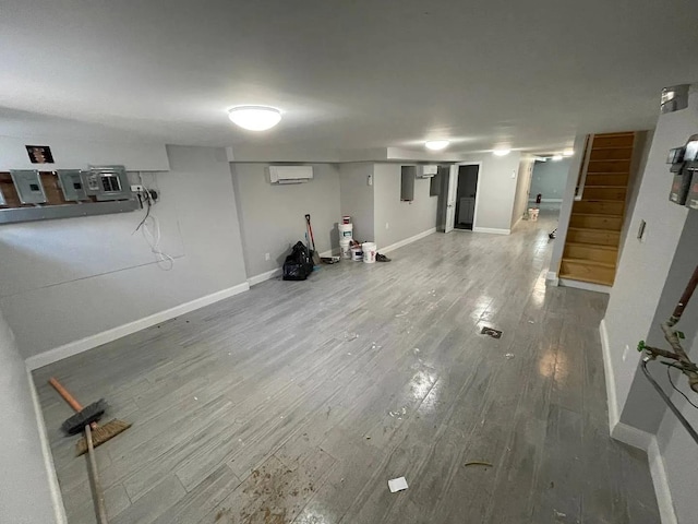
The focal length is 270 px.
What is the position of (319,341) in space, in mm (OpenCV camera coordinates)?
(-307, 808, 2797)

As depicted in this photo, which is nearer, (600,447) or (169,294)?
(600,447)

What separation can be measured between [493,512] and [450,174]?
23.1ft

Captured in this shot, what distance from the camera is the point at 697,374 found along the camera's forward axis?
2.72 feet

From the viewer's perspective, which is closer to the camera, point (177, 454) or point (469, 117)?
point (177, 454)

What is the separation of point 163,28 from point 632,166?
5.33m

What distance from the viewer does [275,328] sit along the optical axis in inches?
121

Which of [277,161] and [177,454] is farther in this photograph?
[277,161]

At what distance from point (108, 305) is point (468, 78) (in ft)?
12.1

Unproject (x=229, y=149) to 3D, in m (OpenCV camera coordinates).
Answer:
(-1.57, -1.49, 3.60)

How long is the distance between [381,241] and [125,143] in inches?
166

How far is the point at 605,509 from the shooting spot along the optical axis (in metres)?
1.35

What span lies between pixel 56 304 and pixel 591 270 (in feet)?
20.7

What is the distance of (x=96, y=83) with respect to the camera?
3.89ft

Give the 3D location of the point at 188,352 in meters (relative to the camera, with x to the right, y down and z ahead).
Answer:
(-1.58, 0.88, 2.69)

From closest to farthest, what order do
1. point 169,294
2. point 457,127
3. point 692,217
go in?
point 692,217
point 457,127
point 169,294

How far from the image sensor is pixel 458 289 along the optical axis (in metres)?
3.92

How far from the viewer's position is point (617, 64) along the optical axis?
109 cm

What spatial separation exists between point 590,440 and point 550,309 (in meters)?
1.92

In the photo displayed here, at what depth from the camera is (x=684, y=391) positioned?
139cm

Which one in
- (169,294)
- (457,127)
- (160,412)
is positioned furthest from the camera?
(169,294)

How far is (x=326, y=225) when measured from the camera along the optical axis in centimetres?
548

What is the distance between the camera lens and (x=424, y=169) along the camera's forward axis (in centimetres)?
614
